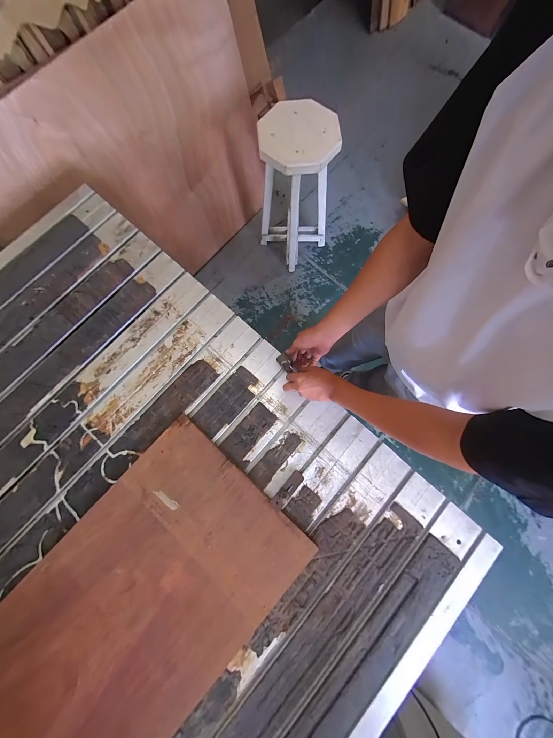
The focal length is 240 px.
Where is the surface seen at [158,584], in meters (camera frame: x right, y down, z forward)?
(-0.263, 0.482, 0.539)

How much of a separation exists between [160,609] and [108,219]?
1011 millimetres

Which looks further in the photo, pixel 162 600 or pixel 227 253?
pixel 227 253

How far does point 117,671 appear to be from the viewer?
1.652ft

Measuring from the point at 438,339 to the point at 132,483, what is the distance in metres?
0.689

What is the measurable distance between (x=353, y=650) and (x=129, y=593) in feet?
1.667

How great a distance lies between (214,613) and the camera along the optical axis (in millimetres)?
524

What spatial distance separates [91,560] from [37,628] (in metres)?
0.158

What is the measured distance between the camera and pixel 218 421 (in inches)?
24.19

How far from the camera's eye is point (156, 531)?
0.560 metres

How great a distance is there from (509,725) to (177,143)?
120.84 inches

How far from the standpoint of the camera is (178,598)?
0.536 metres

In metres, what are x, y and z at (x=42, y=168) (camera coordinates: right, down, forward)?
(-0.812, -0.697, 0.839)

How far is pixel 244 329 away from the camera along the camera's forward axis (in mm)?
659

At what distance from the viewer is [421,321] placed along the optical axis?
0.371 meters

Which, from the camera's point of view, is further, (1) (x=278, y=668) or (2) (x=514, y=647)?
(2) (x=514, y=647)

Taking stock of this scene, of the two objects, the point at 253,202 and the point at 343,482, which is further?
the point at 253,202

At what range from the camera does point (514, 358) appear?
0.764 feet

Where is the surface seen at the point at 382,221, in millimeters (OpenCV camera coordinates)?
(691, -961, 1570)

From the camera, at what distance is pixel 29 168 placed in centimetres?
81.3

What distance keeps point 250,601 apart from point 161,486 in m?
0.316
